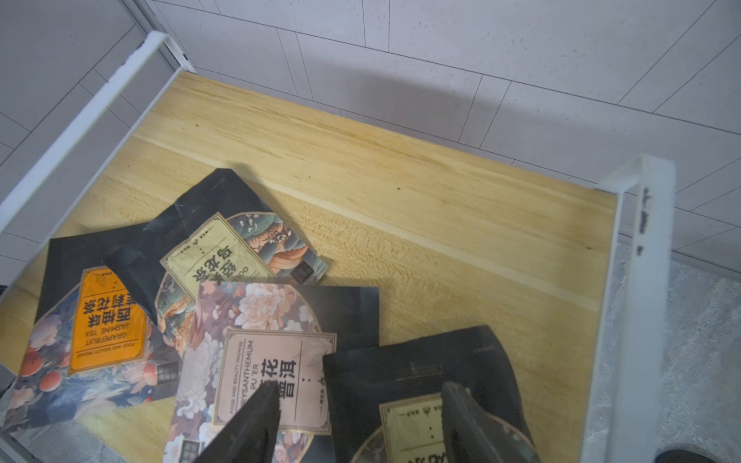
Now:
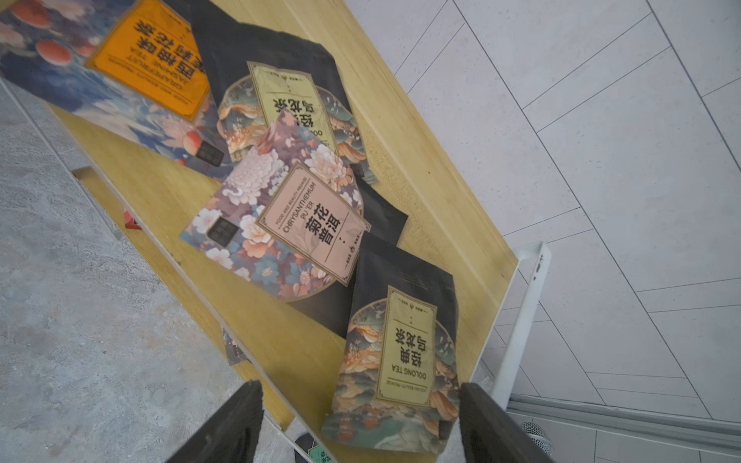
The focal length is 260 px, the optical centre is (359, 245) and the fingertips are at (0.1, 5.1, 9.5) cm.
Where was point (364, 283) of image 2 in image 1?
[345, 421]
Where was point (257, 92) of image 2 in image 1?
[178, 281]
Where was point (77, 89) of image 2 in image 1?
[70, 397]
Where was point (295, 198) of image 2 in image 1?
[238, 372]
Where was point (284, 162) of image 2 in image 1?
[217, 340]
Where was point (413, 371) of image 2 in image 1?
out of view
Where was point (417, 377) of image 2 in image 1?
out of view
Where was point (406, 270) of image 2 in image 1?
[400, 364]
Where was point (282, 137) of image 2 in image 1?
[209, 313]
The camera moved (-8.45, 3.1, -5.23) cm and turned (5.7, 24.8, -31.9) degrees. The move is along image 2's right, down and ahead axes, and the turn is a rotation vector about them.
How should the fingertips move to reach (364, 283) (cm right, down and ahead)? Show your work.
In image 1: (345, 421)
Lens distortion: small
Corrected for the turn = (345, 421) rotated by (-5.7, -24.8, 31.9) degrees = (81, 426)
Shift in x = 81 - 364 = -283 px
Pixels from centre = 81 - 359 = -278 px
Depth = (focal length × move right - pixels from centre × move ahead) / shift = (260 × (-8.45) - (-278) × (-5.23)) / (-283) = (-2197 - 1453.94) / (-283) = -3650.94 / (-283) = 12.9 cm
Right of the camera = (x - centre x) × depth / focal length = (364 - 359) × 12.9 / 260 = 0.2 cm
Down from the camera = (y - centre y) × depth / focal length = (283 - 245) × 12.9 / 260 = 1.9 cm
Offset = (right, down, depth) - fingertips = (0.2, 1.9, 12.9) - (0.1, 5.1, 9.5) = (0.1, -3.2, 3.4) cm
Between the fingers? no
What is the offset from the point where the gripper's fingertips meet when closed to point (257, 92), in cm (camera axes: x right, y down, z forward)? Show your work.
In image 1: (178, 281)
Lens distortion: small
Corrected for the turn = (178, 281) rotated by (-5.7, -24.8, 31.9) degrees = (-70, 129)
Shift in x = -70 - 257 = -327 px
Pixels from centre = -70 - 359 = -429 px
Depth = (focal length × move right - pixels from centre × move ahead) / shift = (260 × (-8.45) - (-429) × (-5.23)) / (-327) = (-2197 - 2243.67) / (-327) = -4440.67 / (-327) = 13.6 cm
Right of the camera ≈ -5.3 cm
Down from the camera ≈ -7.5 cm
Offset = (right, down, depth) - fingertips = (-5.3, -7.5, 13.6) - (0.1, 5.1, 9.5) = (-5.4, -12.6, 4.1) cm
Between the fingers? no
